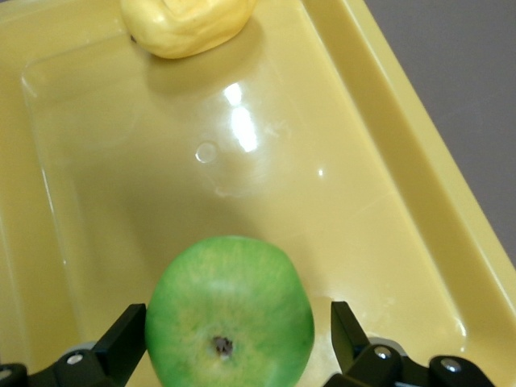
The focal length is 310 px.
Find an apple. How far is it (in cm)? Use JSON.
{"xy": [230, 318], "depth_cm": 12.0}
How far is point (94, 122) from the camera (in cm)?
21.0
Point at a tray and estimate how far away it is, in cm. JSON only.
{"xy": [291, 136], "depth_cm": 20.9}
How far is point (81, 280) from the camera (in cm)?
18.6
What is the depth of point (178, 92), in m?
0.216
